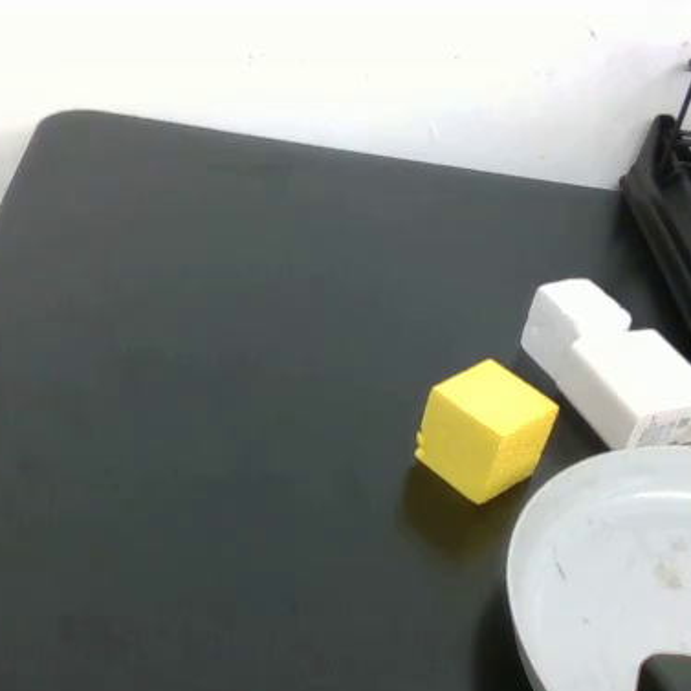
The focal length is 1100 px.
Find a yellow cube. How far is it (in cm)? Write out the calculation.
Location: (488, 422)
Edge pixels: (447, 481), (519, 377)
Apparent span = sqrt((519 - 447)^2 + (481 - 377)^2) = 126 px
Actual span: about 5.0 cm
Distance from the camera = focal length * actual span / apparent span = 1100 * 5.0 / 126 = 43.7 cm
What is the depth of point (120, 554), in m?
0.384
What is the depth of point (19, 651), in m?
0.346
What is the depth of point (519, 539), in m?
0.390
